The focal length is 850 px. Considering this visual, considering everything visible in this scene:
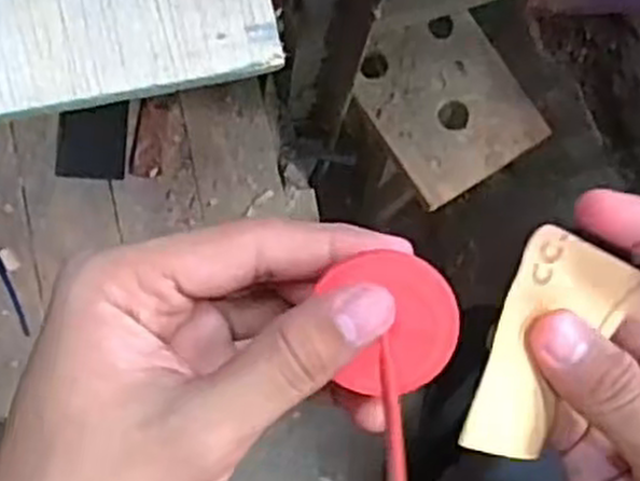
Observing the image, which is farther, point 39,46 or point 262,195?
point 262,195

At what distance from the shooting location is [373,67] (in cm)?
53.6

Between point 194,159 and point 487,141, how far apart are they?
0.584ft

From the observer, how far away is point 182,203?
0.52 meters

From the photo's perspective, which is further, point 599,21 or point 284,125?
point 599,21

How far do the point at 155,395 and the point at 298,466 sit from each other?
589 mm

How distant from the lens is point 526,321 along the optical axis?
231 mm

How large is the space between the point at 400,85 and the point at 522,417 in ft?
1.06

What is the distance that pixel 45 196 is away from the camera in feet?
1.66

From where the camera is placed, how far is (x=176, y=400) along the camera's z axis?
20.2cm

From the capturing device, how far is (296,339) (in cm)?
20.4

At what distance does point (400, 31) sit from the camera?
0.53 metres

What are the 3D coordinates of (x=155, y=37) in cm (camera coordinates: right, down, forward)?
(-3.4, -4.2, 17.8)

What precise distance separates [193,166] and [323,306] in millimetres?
328

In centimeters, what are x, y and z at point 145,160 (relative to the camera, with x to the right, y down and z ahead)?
(-10.6, -4.9, 51.7)

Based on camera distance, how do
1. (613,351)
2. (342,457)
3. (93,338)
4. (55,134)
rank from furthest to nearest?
(342,457) > (55,134) > (613,351) > (93,338)

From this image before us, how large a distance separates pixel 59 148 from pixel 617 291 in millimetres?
371

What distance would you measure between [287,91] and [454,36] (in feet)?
0.36

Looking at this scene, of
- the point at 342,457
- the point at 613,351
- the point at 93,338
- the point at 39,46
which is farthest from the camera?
the point at 342,457

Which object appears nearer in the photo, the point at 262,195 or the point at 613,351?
the point at 613,351

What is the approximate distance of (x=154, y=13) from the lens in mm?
178

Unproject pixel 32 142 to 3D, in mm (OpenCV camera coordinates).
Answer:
(-173, -59, 512)

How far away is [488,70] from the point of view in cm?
52.9
